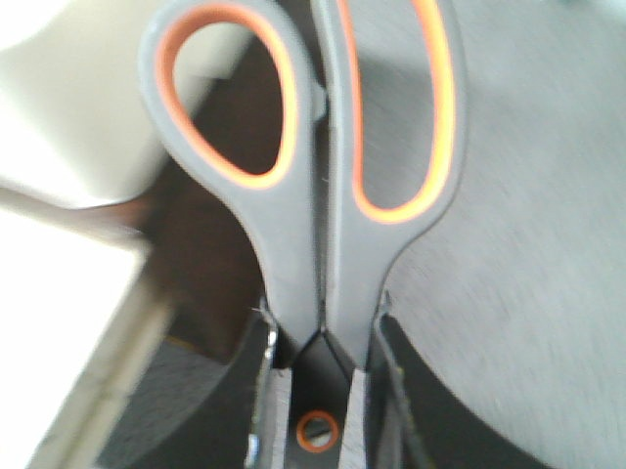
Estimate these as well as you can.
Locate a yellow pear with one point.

can't see any yellow pear

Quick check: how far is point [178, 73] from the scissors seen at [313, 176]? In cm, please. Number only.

11.2

